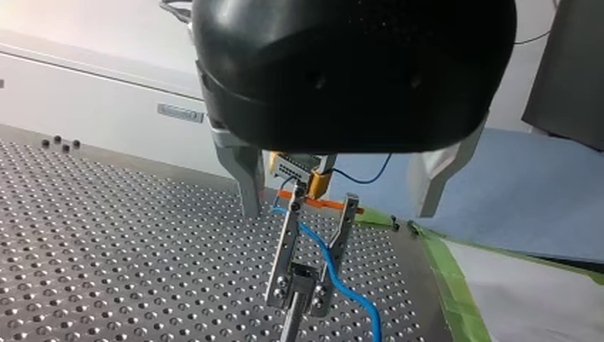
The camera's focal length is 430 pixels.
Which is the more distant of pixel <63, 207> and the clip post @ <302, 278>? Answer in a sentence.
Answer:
It's pixel <63, 207>.
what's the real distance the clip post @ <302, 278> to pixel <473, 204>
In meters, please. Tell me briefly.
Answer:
Straight line: 0.664m.
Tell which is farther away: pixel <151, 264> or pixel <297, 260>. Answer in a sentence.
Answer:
I'd go with pixel <297, 260>.
